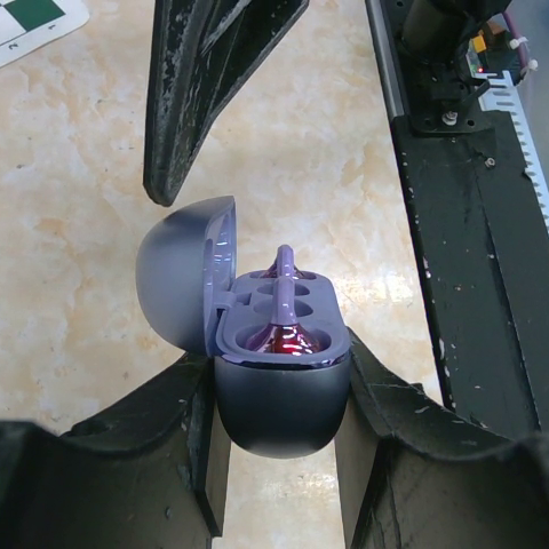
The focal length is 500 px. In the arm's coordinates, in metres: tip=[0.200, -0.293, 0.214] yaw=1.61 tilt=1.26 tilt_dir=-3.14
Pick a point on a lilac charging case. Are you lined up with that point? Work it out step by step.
Lilac charging case: pixel (281, 391)
Where the gripper would land, going straight down: (281, 338)
Error right in the picture ≈ -0.005 m
Error up in the picture ≈ -0.025 m
Picture right, in the arm's axes = (cos(yaw), sin(yaw)) = (cos(1.61), sin(1.61)) = (-0.039, 0.999)
Picture up, in the arm's axes = (-sin(yaw), cos(yaw)) = (-0.999, -0.039)
Move = error right × picture right + error up × picture up = -0.005 × (-0.039, 0.999) + (-0.025) × (-0.999, -0.039) = (0.025, -0.004) m
New position = tip + move = (0.200, -0.293) + (0.025, -0.004) = (0.225, -0.297) m
Distance to move = √(0.025² + (-0.004)²) = 0.025 m
Lined up (within 0.02 m)? 0.025 ≥ 0.02, so no
